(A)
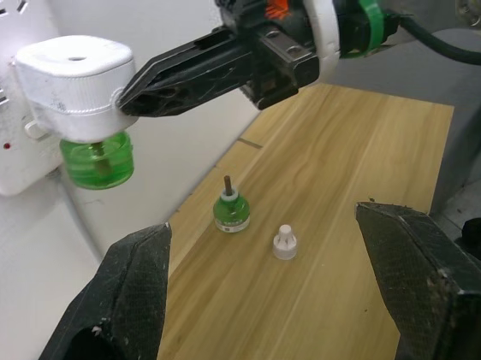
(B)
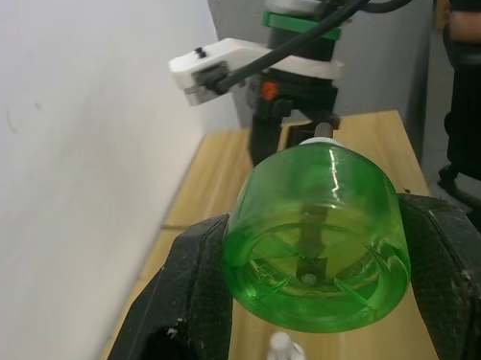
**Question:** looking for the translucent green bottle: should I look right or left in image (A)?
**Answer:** Left.

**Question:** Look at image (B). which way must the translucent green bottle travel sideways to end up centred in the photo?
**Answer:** Left.

